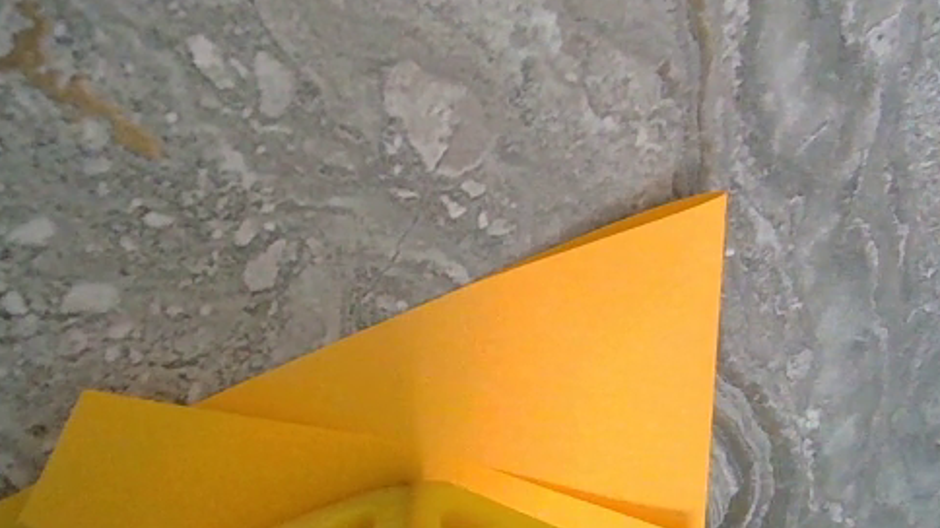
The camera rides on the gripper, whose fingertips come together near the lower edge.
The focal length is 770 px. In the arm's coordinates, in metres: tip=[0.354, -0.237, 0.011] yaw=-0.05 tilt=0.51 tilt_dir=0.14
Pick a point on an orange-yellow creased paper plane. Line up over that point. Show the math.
Orange-yellow creased paper plane: pixel (548, 391)
Where the gripper would land: (399, 524)
Offset right in the image: about 0.018 m
Offset up in the image: about 0.016 m
Image right, in the arm's axes = (cos(yaw), sin(yaw)) = (cos(-0.05), sin(-0.05)) = (0.999, -0.050)
Image up, in the arm's axes = (-sin(yaw), cos(yaw)) = (0.050, 0.999)
Move = offset right * image right + offset up * image up = 0.018 * (0.999, -0.050) + 0.016 * (0.050, 0.999) = (0.019, 0.015) m
New position = tip + move = (0.354, -0.237) + (0.019, 0.015) = (0.373, -0.222) m
Distance to move = sqrt(0.019^2 + 0.015^2) = 0.024 m
Already lined up (within 0.02 m)? 0.024 >= 0.02, so no
